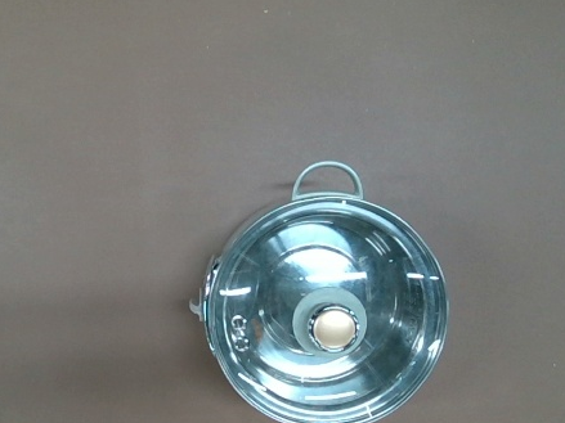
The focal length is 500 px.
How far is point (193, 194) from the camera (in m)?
0.629
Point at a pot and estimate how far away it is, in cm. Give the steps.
Pixel: (319, 307)
Endpoints: (241, 396), (410, 227)
Apparent size = sqrt((410 - 241)^2 + (396 - 227)^2) = 239 px
Real size: about 24.2 cm
Distance from the camera = focal length * real size / apparent size = 500 * 24.2 / 239 = 50.6 cm
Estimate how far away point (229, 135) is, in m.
0.617
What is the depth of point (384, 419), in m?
0.654
